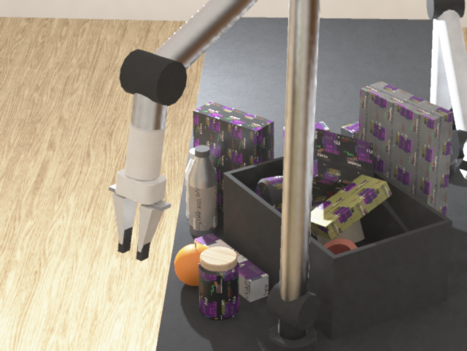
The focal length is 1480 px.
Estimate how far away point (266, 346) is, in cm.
264.0
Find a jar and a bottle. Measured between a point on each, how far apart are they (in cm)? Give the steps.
Jar: pixel (219, 283), depth ≈ 267.4 cm
Bottle: pixel (202, 194), depth ≈ 294.5 cm
Difference in the image plane ≈ 16.0 cm
Depth difference = 294.5 - 267.4 = 27.1 cm
Straight-line distance = √(difference in the image plane² + depth difference²) = √(16.0² + 27.1²) = 31.5 cm
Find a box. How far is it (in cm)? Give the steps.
Pixel: (339, 160)
Edges: (342, 188), (344, 136)
Apparent span = √((344 - 342)² + (188 - 136)²) = 52 px
Actual span ≈ 9.9 cm
Distance = focal length × actual span / apparent span = 1480 × 9.9 / 52 = 281.8 cm
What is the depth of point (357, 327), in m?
2.68
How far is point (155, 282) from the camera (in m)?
4.57
